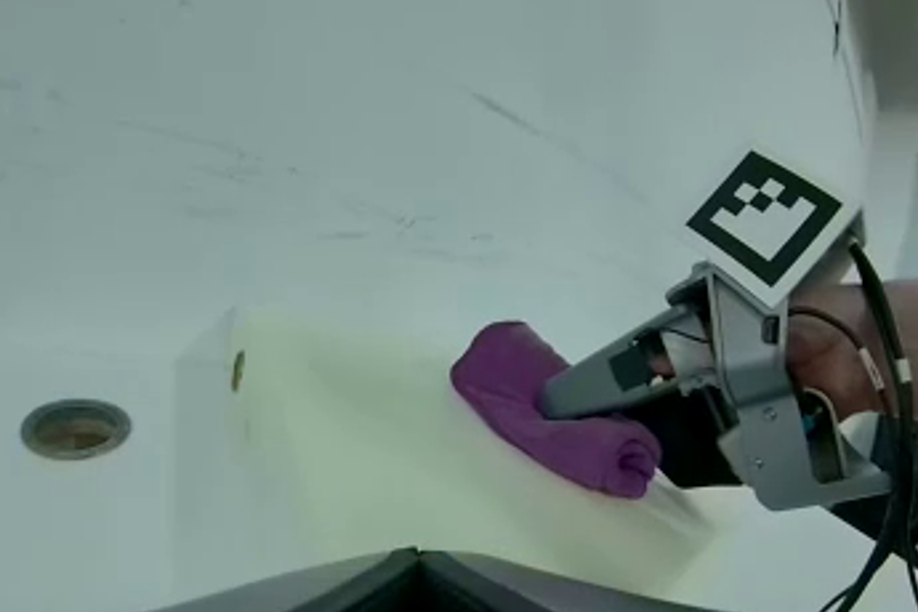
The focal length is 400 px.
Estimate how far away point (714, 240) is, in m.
0.153
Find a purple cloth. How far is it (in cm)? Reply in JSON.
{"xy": [613, 456], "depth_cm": 20.9}
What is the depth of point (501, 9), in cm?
32.4
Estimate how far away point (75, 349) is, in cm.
27.2
